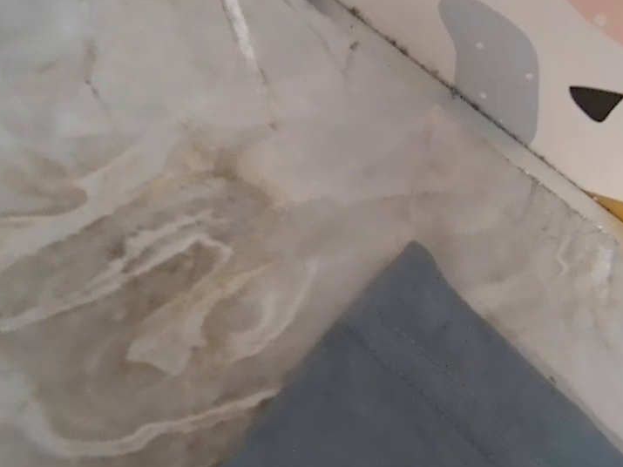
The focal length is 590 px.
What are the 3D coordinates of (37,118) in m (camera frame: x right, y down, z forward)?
(-0.051, -0.020, 0.119)

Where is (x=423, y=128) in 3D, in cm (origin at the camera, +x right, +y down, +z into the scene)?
(2.8, -2.3, 14.2)

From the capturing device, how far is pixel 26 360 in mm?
105

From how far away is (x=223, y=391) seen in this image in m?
0.11

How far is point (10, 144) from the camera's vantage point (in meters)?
0.12

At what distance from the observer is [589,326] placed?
0.14 metres

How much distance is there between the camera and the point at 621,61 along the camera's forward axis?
0.14 metres

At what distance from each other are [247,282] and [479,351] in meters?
0.05

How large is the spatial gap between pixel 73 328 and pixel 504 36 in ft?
0.40

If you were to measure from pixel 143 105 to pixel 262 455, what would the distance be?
6.9cm

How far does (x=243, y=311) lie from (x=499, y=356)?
0.06 meters

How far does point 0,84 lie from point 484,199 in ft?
0.34

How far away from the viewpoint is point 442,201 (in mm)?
136

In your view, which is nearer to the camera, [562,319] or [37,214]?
[37,214]

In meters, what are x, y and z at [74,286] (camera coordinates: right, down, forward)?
(-0.042, 0.009, 0.111)

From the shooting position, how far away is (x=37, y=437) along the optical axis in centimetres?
10.1

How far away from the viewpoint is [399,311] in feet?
0.40

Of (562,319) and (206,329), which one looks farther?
(562,319)

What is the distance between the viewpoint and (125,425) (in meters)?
0.10

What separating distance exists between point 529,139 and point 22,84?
132mm

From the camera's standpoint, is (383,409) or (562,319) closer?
(383,409)
